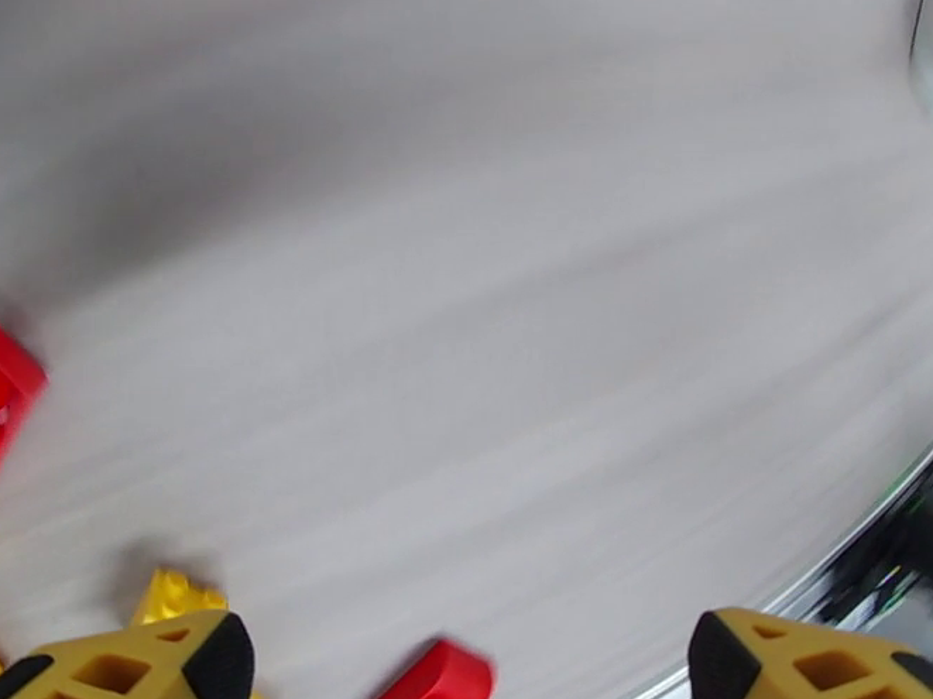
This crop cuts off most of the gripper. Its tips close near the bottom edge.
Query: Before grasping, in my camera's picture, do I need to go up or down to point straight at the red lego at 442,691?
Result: Down.
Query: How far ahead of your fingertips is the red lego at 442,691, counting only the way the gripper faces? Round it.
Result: 3 in.
